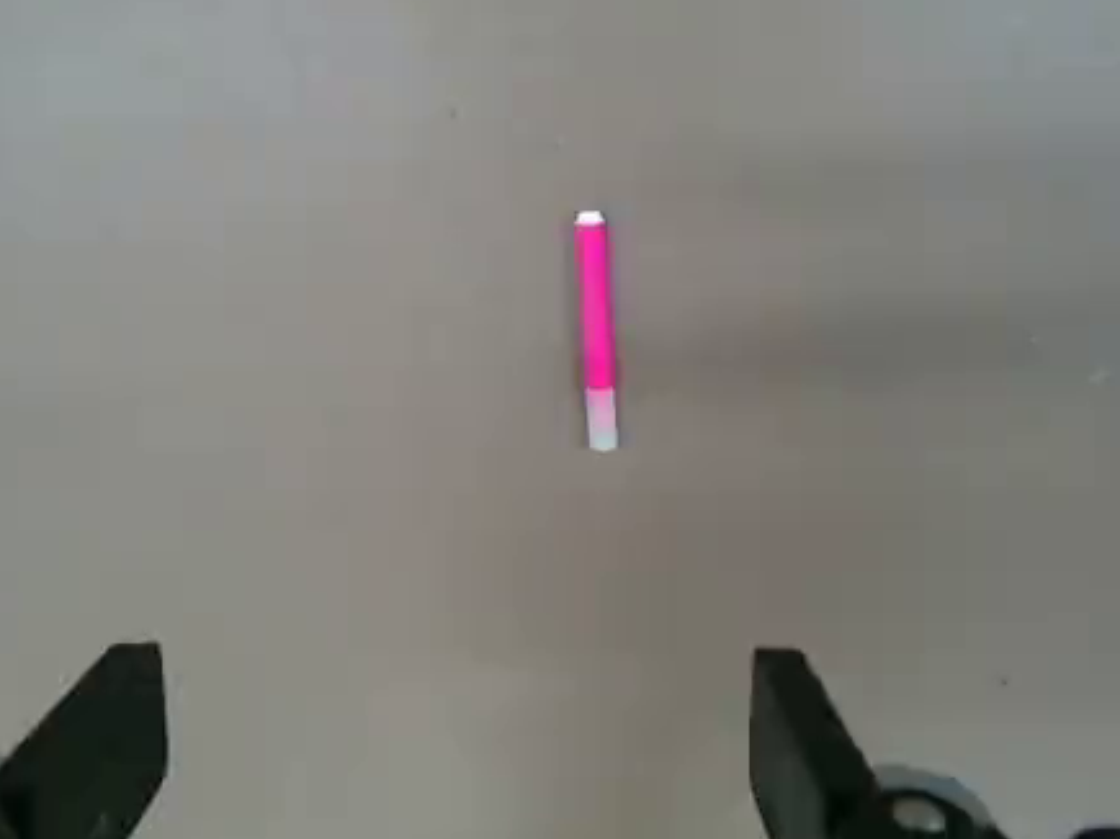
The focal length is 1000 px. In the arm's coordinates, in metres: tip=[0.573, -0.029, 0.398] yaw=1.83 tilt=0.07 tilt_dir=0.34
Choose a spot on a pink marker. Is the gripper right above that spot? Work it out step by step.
Pink marker: pixel (590, 222)
Where the gripper would land: (510, 286)
Error right in the picture ≈ 0.044 m
Error up in the picture ≈ 0.036 m
Picture right, in the arm's axes = (cos(yaw), sin(yaw)) = (cos(1.83), sin(1.83)) = (-0.256, 0.967)
Picture up, in the arm's axes = (-sin(yaw), cos(yaw)) = (-0.967, -0.256)
Move = error right × picture right + error up × picture up = 0.044 × (-0.256, 0.967) + 0.036 × (-0.967, -0.256) = (-0.046, 0.033) m
Goal = tip + move = (0.573, -0.029) + (-0.046, 0.033) = (0.527, 0.004) m
Length of the move = √((-0.046)² + 0.033²) = 0.057 m
Lined up (within 0.02 m)? 0.057 ≥ 0.02, so no
